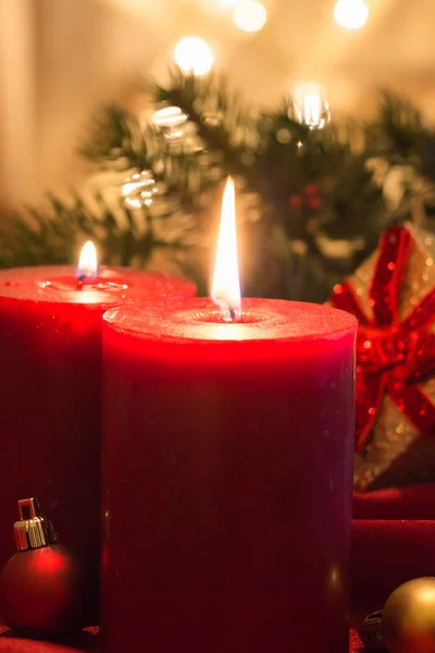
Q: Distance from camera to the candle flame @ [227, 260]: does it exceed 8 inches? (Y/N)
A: Y.
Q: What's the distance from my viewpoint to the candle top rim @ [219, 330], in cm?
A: 38.5 centimetres.
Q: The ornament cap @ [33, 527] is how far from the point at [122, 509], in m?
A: 0.032 metres.
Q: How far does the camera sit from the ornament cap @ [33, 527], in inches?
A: 16.0 inches.
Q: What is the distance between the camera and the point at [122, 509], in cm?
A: 39.0 centimetres.
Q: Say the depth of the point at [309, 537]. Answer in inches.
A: 15.2 inches.
